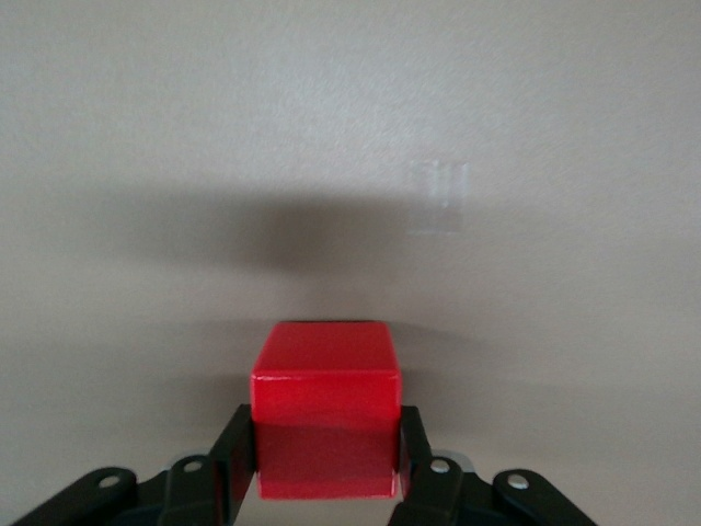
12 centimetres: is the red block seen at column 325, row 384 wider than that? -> No.
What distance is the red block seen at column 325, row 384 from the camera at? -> Somewhere near 14.3 centimetres.
